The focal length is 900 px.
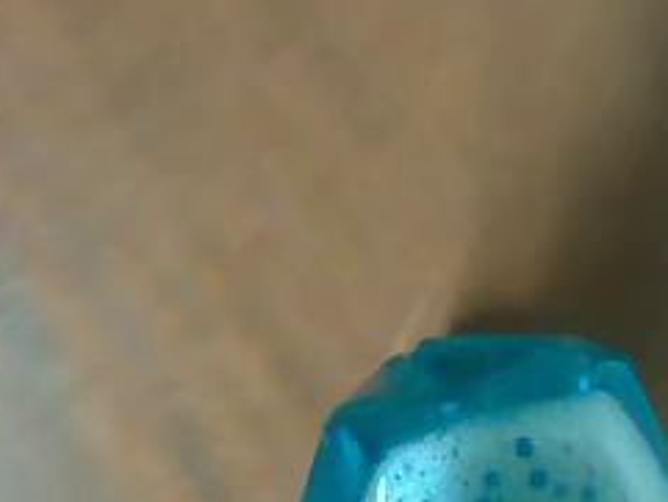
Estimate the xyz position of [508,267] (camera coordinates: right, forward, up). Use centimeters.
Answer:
(4.3, 21.7, -0.4)

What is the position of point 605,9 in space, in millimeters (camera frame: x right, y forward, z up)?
(70, 228, 62)

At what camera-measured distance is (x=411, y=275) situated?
0.213m

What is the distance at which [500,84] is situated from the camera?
0.725 ft

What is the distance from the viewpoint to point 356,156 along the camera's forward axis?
0.213 m

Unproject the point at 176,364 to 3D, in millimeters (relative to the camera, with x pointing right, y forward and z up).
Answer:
(-33, 202, -25)

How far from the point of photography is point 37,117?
202 mm

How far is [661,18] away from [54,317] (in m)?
0.164

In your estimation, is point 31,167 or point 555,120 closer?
point 31,167

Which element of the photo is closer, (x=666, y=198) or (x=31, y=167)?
(x=31, y=167)

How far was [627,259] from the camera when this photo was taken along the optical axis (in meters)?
0.223

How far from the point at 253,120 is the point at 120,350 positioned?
2.29 inches

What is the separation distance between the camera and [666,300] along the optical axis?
22.4cm

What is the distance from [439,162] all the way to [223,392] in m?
0.073

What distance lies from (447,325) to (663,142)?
76 millimetres

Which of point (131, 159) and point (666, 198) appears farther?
point (666, 198)

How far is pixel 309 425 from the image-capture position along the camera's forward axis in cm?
20.6

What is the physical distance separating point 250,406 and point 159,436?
0.80 inches

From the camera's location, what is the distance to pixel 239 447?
7.99 inches

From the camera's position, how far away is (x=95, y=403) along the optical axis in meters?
0.199

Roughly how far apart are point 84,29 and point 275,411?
91 mm
